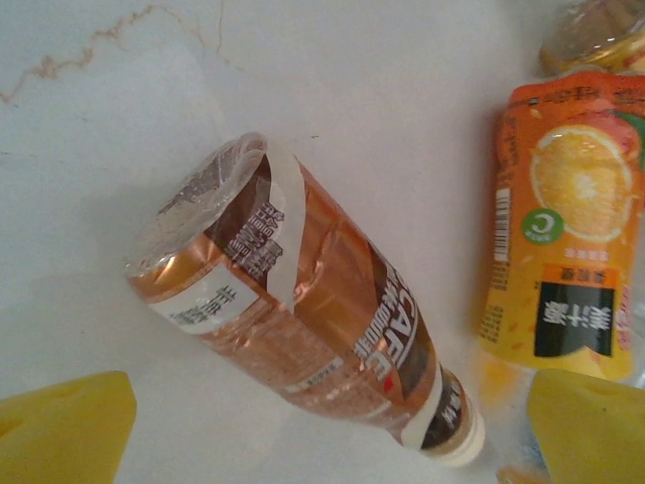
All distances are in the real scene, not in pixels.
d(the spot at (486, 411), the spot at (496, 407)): 8 millimetres
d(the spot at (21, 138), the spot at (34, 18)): 38 millimetres
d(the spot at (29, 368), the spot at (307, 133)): 129 millimetres
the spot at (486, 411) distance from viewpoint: 187 millimetres
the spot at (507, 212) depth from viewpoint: 183 millimetres
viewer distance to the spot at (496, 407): 181 millimetres
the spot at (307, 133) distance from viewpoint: 164 millimetres
